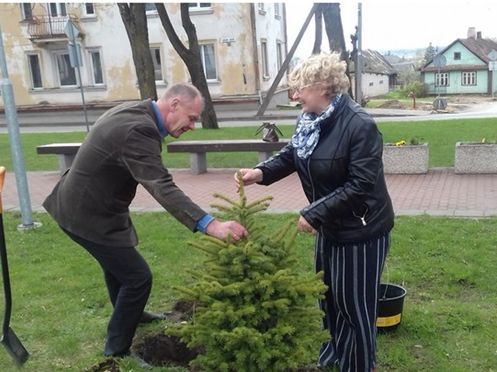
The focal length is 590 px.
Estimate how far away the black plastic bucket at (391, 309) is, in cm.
414.8
